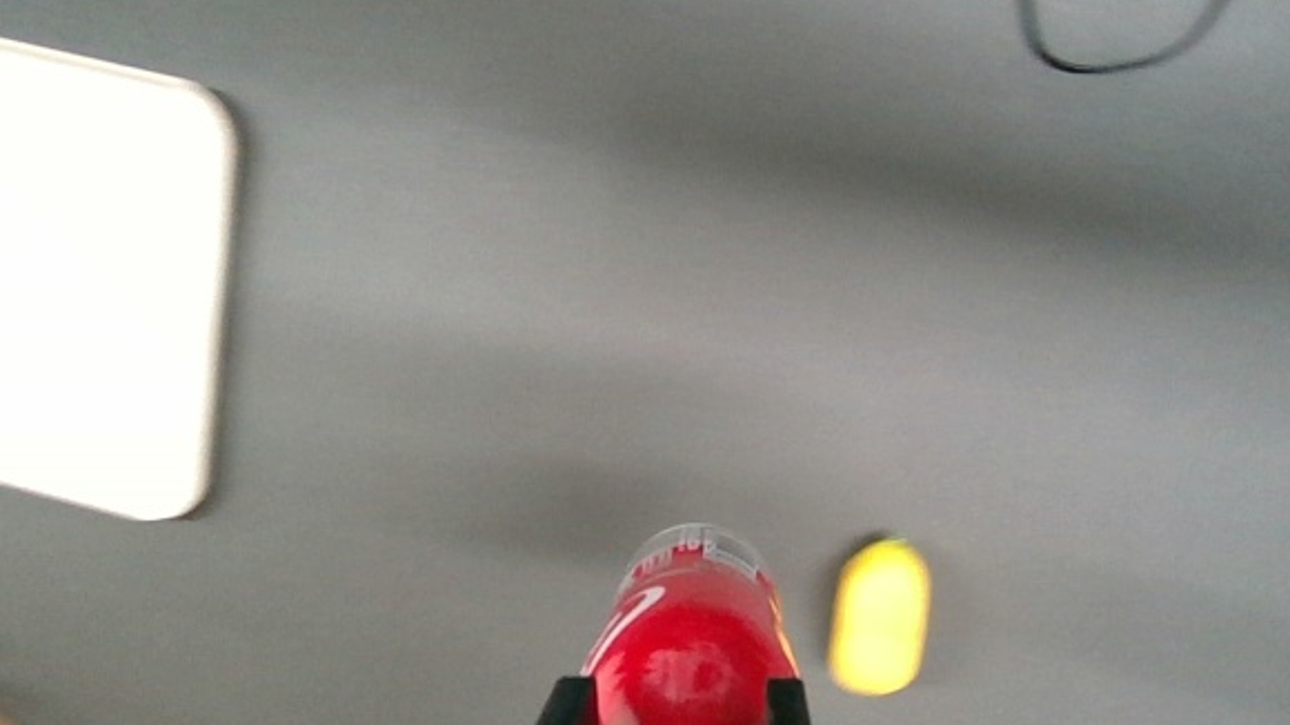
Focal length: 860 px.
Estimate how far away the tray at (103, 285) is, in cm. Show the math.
Physical size: about 27.4 cm
Opposite edges: (120, 65), (120, 517)
Size in the image = 517 - 65 = 452 px
Distance = focal length * physical size / size in the image = 860 * 27.4 / 452 = 52.1 cm
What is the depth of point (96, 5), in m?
0.48
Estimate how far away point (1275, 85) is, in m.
0.43
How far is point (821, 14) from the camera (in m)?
0.45
